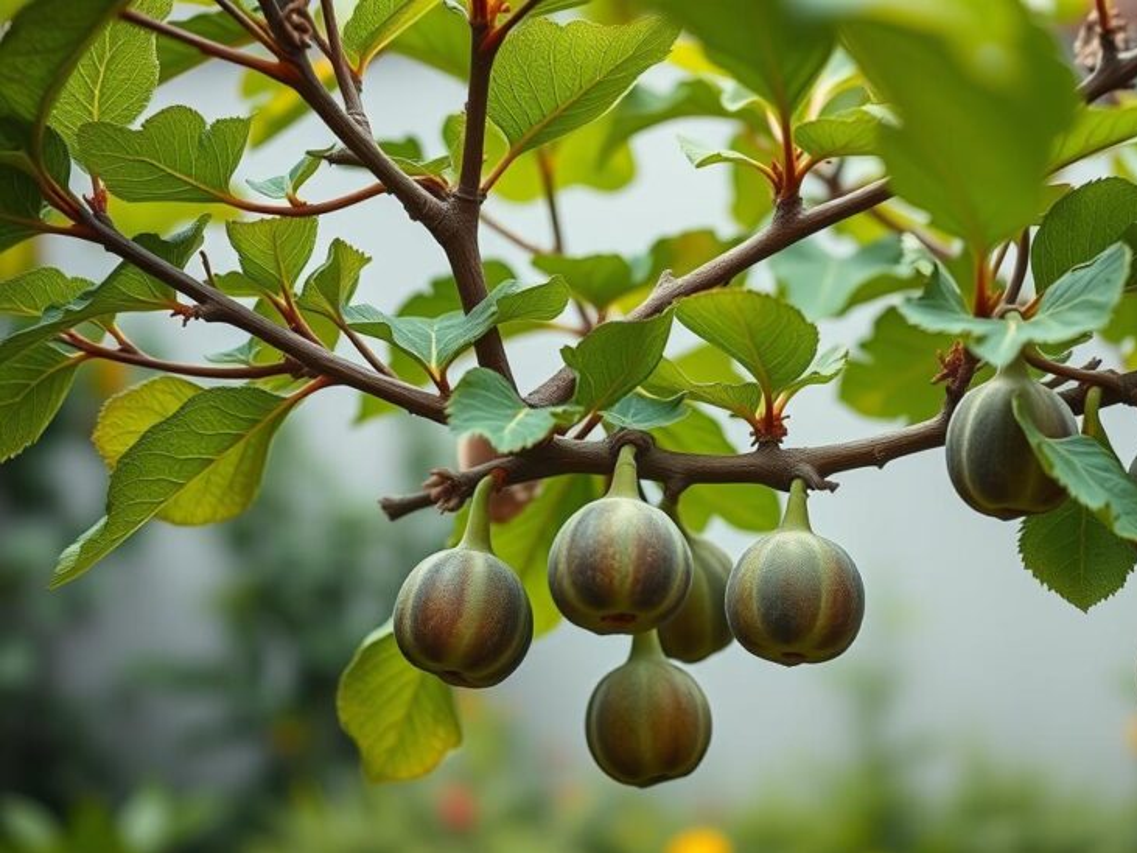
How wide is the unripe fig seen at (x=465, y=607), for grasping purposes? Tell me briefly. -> Somewhere near 0.038 m.
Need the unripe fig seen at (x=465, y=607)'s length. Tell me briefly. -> Roughly 0.058 m.
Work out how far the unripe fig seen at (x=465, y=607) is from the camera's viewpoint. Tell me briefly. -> Looks like 0.638 m.
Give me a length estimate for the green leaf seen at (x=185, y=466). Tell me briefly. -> About 0.090 m, I think.
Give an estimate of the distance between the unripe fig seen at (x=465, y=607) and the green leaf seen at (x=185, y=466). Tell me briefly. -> Best guess: 0.110 m.
